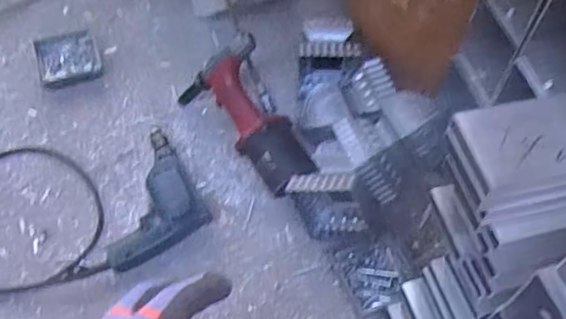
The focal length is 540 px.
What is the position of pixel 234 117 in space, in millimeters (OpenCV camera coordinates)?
(-76, -66, 854)

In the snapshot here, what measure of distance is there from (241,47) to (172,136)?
197 millimetres

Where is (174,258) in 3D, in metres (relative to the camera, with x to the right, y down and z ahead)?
(-0.155, 0.141, 0.767)

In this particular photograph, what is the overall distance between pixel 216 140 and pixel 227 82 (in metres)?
0.107

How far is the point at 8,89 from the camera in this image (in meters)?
0.956

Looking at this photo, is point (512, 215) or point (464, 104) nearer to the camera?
point (512, 215)

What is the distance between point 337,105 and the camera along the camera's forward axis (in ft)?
2.756

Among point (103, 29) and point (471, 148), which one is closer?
point (471, 148)

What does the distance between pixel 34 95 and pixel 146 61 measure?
202 mm

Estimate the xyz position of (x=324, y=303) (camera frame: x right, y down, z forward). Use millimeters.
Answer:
(58, 201, 747)

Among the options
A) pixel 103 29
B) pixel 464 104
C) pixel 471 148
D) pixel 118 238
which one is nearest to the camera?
pixel 471 148

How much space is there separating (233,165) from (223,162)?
1.7 centimetres

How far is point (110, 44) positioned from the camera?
99.5 cm

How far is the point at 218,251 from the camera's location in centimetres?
78.9

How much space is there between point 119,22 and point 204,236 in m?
0.486

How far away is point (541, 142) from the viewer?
466 millimetres

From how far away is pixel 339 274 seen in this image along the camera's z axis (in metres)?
0.764

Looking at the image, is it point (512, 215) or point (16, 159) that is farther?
point (16, 159)

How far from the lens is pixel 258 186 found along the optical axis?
84.6 cm

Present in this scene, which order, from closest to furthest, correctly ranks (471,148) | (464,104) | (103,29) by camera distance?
(471,148) → (464,104) → (103,29)

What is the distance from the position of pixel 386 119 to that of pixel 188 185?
0.312m

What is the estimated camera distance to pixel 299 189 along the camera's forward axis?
733 millimetres

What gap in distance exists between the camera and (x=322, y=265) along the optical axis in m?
0.775
